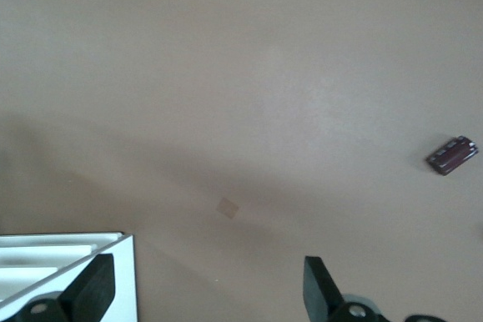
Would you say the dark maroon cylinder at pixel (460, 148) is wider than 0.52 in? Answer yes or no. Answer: yes
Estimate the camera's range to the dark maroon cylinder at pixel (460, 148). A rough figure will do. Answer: 42 cm
